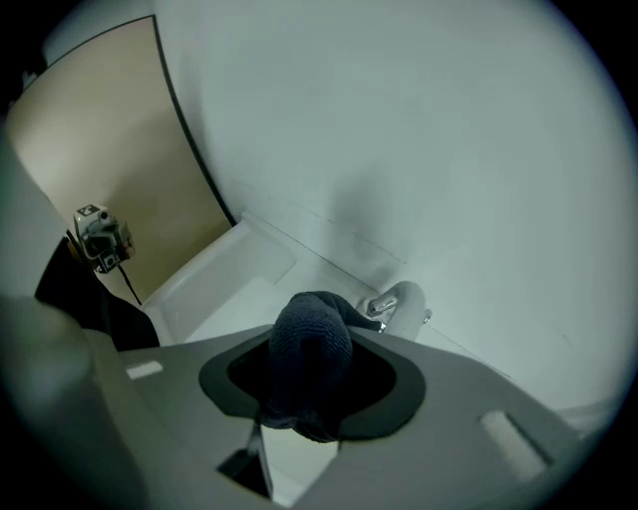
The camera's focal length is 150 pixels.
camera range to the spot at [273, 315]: 36 cm
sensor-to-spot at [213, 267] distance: 43 cm
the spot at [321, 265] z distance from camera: 39 cm
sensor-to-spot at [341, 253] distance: 32 cm
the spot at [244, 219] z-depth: 52 cm
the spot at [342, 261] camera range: 34 cm
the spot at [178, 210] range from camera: 53 cm
